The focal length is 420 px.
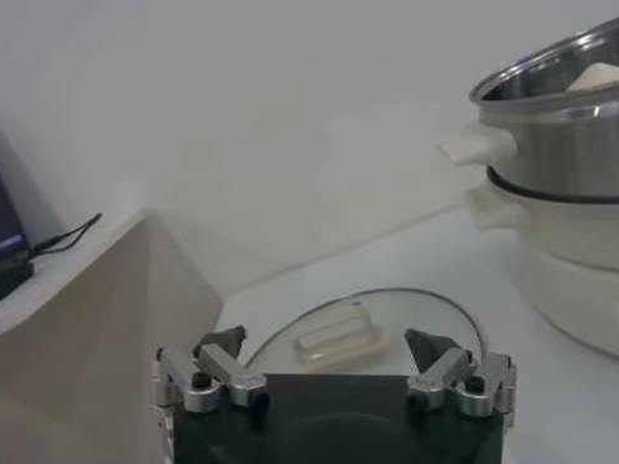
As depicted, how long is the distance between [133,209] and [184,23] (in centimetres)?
30.5

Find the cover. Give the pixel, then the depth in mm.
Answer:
[341, 338], 416 mm

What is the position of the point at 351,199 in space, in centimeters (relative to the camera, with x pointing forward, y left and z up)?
(69.1, -6.9, 5.3)

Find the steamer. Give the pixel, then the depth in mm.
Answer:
(612, 139), 246 mm

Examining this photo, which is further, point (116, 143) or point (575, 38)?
point (116, 143)

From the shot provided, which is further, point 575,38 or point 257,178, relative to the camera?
point 257,178

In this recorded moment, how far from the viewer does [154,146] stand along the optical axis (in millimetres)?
668

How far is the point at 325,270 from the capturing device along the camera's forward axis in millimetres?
680

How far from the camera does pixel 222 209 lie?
703 mm

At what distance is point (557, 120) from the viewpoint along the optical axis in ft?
0.869

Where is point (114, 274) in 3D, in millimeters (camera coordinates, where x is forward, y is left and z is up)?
(740, 350, -75)

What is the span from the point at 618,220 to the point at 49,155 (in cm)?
75.7

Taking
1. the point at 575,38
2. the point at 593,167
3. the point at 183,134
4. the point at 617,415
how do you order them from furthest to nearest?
the point at 183,134 → the point at 575,38 → the point at 617,415 → the point at 593,167

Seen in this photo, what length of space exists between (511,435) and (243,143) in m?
0.527

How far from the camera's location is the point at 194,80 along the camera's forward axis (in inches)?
24.83

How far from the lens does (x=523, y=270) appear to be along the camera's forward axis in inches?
15.93

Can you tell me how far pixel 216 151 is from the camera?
2.193 feet

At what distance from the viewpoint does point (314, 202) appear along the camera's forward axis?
69.4 centimetres

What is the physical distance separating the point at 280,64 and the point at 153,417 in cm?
72.7
